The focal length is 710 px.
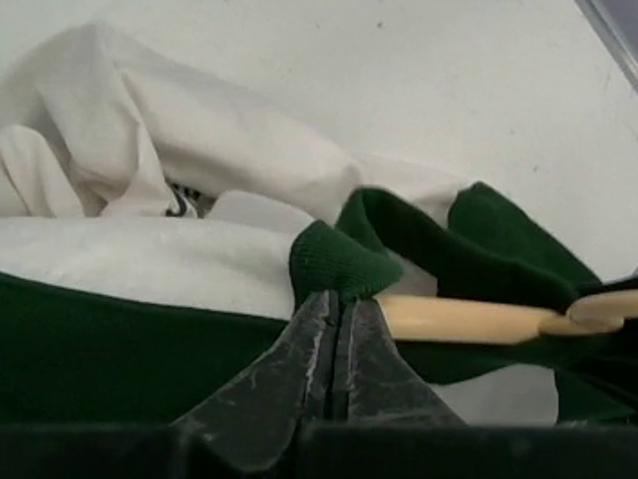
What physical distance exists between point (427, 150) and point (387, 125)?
1.49 inches

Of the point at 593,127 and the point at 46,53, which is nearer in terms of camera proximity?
the point at 46,53

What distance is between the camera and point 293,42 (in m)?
0.514

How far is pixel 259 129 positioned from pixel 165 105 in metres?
0.056

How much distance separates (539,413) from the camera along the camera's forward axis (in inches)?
21.19

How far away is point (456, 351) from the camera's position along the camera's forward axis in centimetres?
21.4

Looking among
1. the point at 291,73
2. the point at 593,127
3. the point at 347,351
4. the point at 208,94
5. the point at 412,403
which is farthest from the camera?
the point at 593,127

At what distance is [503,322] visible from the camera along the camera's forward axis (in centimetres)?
20.9

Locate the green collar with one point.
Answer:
(344, 253)

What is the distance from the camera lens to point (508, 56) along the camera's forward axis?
23.17 inches

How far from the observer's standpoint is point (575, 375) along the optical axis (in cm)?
22.3

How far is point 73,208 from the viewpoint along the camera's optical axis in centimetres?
38.6

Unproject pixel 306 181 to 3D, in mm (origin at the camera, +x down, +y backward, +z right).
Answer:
(-35, -434, -7)

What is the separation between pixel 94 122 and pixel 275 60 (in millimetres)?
158

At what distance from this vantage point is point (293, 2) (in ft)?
1.701

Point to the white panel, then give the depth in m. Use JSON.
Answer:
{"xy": [152, 136], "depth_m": 0.403}

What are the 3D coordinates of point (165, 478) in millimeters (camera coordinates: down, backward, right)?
(13, -40, -9)

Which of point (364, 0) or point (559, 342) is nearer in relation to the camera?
point (559, 342)

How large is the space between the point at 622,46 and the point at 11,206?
21.86 inches
